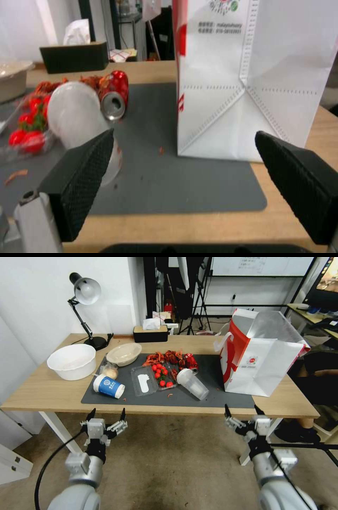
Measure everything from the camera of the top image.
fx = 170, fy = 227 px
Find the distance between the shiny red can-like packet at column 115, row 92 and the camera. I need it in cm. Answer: about 40.7 centimeters
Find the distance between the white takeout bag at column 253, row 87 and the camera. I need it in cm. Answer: about 24.5 centimeters
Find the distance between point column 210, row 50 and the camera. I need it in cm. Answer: about 23.1 centimeters
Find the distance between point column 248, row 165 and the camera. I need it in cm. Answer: about 28.1 centimeters
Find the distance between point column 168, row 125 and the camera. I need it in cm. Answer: about 37.6 centimeters
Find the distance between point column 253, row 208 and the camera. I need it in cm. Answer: about 22.5 centimeters
